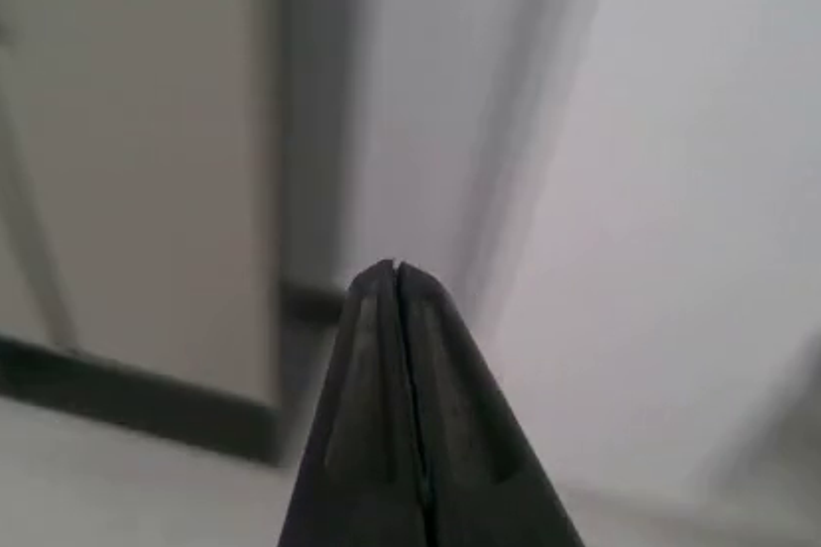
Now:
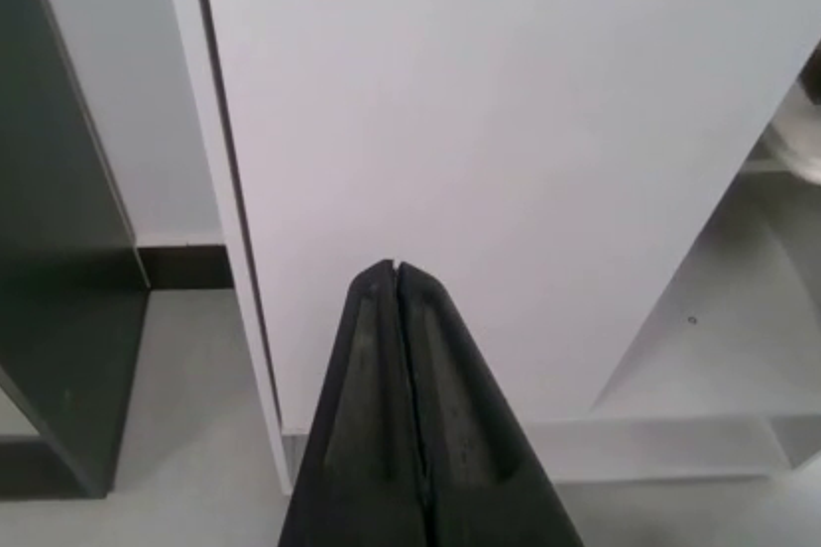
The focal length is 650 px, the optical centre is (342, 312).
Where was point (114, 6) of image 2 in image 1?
[396, 123]
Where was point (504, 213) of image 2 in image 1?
[659, 324]
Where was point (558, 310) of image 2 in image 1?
[679, 405]
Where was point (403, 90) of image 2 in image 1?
[616, 234]
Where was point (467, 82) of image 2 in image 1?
[657, 238]
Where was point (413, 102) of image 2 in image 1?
[620, 242]
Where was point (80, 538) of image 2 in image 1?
[256, 494]
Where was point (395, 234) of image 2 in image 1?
[580, 321]
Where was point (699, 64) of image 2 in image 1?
[811, 259]
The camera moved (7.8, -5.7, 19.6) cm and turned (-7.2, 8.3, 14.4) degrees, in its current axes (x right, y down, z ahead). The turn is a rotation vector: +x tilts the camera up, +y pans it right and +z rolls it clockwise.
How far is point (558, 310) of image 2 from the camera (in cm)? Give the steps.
In image 1: (679, 405)
Lens distortion: small
With the camera's turn undone = (679, 405) rotated by (7.2, -8.3, -14.4) degrees = (569, 251)
Parallax in y = 251 - 310 = -59 px
Pixels from centre = 251 - 312 = -61 px
Depth = (focal length · move down - pixels from centre · move ahead) / parallax = (650 · (-5.7) - (-61) · 19.6) / (-59) = (-3705 - (-1195.6)) / (-59) = -2509.4 / (-59) = 42.5 cm
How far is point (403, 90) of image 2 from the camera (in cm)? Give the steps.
In image 1: (616, 234)
Lens distortion: small
With the camera's turn undone = (616, 234) rotated by (7.2, -8.3, -14.4) degrees = (481, 102)
Parallax in x = 481 - 403 = 78 px
Pixels from centre = 481 - 342 = 139 px
Depth = (focal length · move right - pixels from centre · move ahead) / parallax = (650 · 7.8 - 139 · 19.6) / 78 = (5070 - 2724.4) / 78 = 2345.6 / 78 = 30.1 cm
